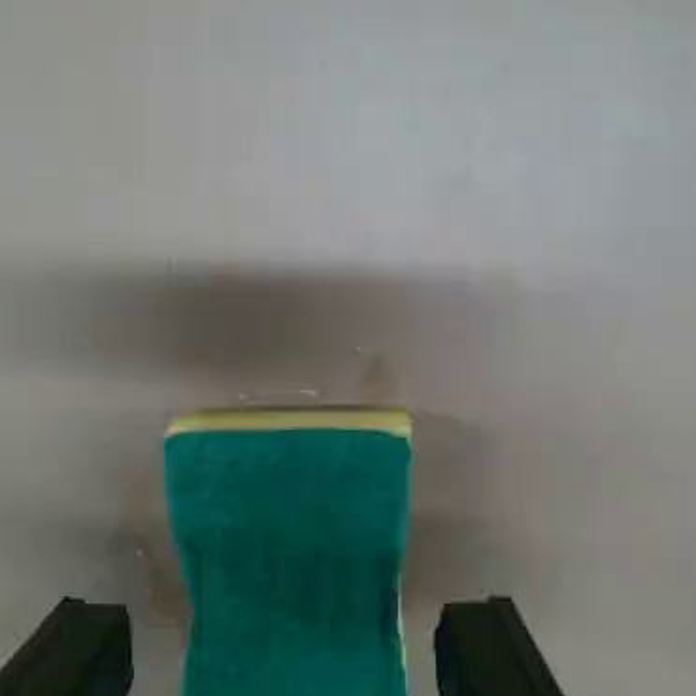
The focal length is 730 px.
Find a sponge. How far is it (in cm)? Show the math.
Pixel: (285, 498)
Edge pixels: (189, 586), (398, 586)
Apparent size = 398 - 189 = 209 px
Actual size ≈ 5.8 cm
Distance from the camera = focal length * actual size / apparent size = 730 * 5.8 / 209 = 20.3 cm
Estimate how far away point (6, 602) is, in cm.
23.6
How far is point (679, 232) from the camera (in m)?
0.209
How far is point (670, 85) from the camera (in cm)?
20.0
